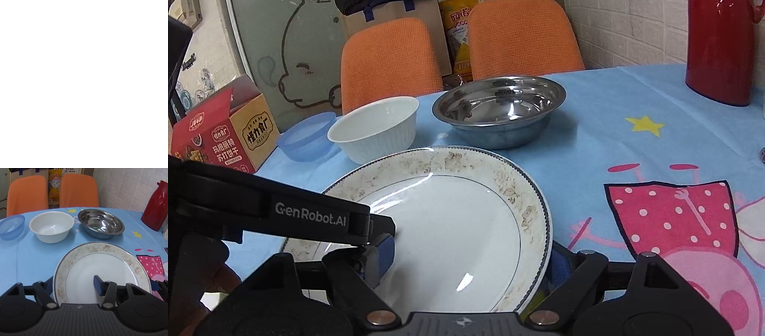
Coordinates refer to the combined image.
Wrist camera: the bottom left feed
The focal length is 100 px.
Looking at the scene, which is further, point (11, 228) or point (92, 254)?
point (11, 228)

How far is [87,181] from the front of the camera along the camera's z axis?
27.80 inches

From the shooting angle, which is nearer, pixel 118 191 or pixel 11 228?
pixel 11 228

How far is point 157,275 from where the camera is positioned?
0.725 ft

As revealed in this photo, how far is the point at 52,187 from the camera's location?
870mm

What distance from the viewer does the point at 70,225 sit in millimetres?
238

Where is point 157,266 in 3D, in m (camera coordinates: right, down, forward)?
(0.239, 0.046, 0.242)

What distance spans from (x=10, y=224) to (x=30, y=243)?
0.122 m

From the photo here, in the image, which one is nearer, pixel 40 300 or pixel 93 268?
pixel 40 300

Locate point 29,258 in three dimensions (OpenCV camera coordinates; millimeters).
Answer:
(-124, 13, 197)

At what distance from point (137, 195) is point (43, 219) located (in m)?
0.689

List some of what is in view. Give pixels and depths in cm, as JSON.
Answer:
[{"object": "plate", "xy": [103, 271], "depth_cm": 17.5}, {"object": "steel basin", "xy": [101, 223], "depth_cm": 30.6}, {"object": "white ribbed bowl", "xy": [51, 226], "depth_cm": 27.1}, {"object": "blue plastic bowl", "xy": [10, 227], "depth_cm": 24.6}, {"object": "table", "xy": [6, 261], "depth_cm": 17.5}]

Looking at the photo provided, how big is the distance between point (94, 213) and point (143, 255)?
0.211m

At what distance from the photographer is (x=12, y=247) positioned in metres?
0.205

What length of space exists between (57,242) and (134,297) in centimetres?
21.8

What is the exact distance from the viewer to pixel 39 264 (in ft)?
0.623

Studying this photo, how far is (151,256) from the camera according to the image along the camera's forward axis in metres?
0.269

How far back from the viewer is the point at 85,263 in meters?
0.174
